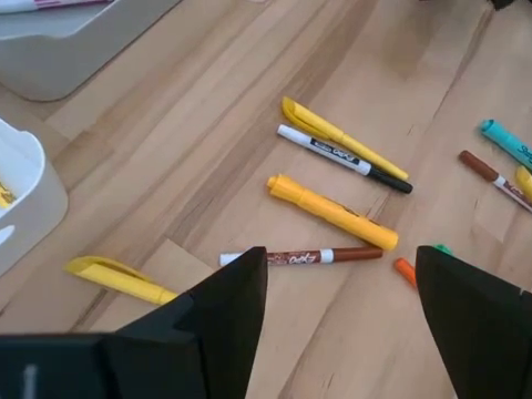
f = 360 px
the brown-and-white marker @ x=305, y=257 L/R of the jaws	Left.
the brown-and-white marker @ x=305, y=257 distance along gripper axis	16 centimetres.
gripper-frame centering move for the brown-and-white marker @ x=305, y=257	Left by 2 centimetres, down by 8 centimetres.
